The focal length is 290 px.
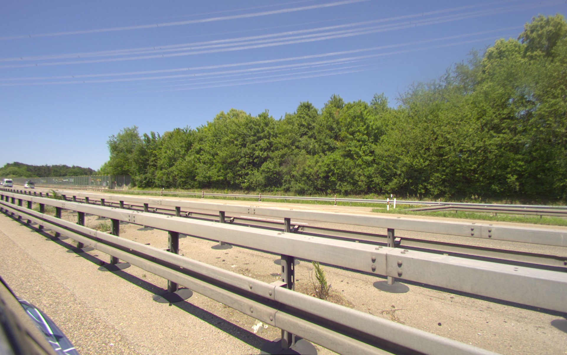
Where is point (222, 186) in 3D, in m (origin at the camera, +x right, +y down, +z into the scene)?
(-9.14, 1.56, 47.59)

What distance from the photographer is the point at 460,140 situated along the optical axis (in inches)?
1082

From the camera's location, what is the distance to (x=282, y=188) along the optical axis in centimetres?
4091

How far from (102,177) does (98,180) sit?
205 cm

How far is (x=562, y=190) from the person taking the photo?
25268mm

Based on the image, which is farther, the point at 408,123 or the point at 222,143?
the point at 222,143

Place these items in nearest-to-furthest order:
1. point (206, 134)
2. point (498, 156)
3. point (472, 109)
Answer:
point (498, 156)
point (472, 109)
point (206, 134)

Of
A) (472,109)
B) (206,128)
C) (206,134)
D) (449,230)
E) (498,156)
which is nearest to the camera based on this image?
(449,230)

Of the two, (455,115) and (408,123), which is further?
(408,123)

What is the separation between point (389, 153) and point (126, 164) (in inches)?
2199

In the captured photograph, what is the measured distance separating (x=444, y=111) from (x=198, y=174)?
121 ft

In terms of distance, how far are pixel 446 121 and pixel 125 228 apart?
29.6m

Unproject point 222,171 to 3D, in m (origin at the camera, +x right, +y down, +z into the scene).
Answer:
(-8.95, -0.76, 46.47)

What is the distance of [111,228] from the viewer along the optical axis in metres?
9.28

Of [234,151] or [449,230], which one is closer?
[449,230]

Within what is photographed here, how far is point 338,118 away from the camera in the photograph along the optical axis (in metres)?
40.0

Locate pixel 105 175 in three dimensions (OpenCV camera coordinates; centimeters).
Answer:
(-4518, -32, 7660)

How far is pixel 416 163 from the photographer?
30.4 m

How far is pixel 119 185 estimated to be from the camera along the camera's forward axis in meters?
66.1

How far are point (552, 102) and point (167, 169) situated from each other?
53169 millimetres

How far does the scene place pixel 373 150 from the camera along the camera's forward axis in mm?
33501

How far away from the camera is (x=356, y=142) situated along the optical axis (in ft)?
116

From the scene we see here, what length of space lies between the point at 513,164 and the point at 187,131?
50125 millimetres
